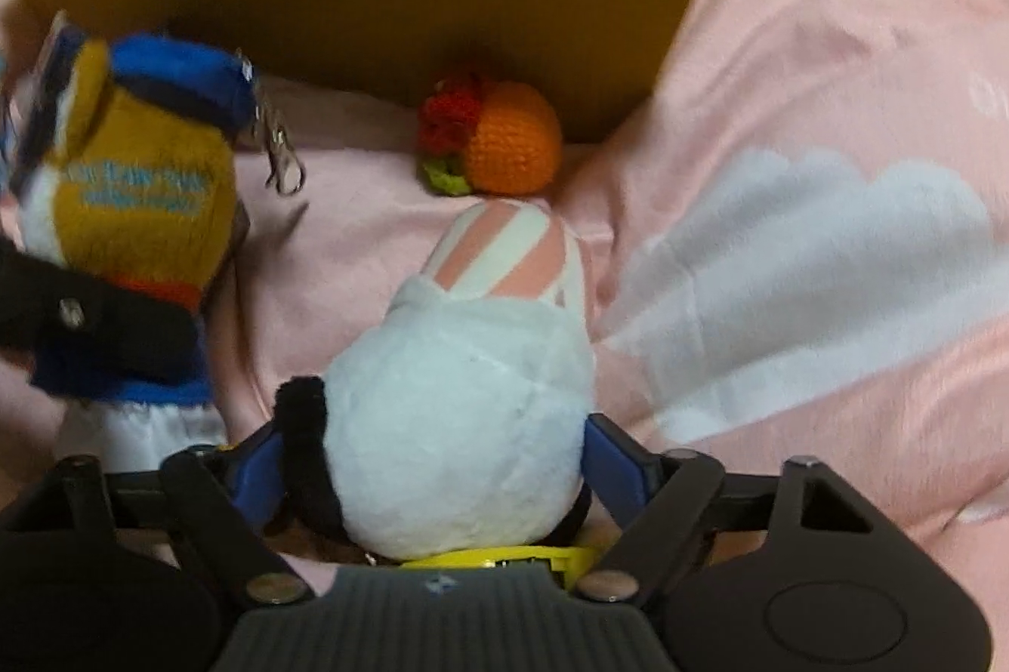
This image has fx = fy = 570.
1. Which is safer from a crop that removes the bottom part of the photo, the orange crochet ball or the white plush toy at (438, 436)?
The orange crochet ball.
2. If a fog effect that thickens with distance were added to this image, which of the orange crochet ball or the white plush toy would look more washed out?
The orange crochet ball.
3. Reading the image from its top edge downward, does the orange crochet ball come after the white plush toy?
No.
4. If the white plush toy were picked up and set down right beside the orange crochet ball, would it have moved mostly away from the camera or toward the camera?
Away from the camera.
